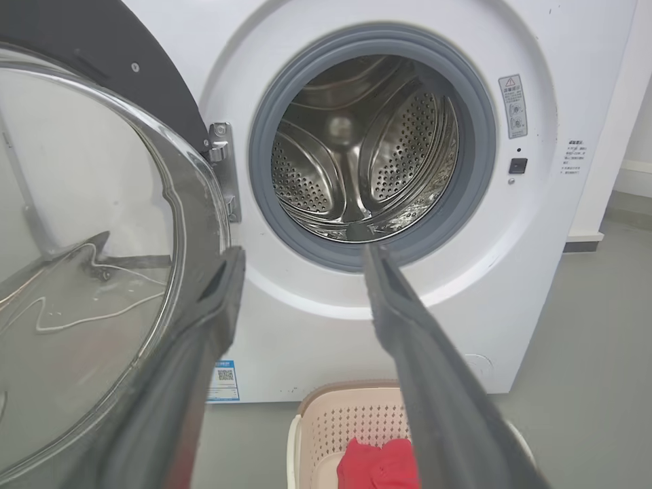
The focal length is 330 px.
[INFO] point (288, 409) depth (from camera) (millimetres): 670
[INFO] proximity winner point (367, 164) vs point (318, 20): point (318, 20)
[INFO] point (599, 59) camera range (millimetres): 399
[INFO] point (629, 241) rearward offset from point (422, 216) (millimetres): 747
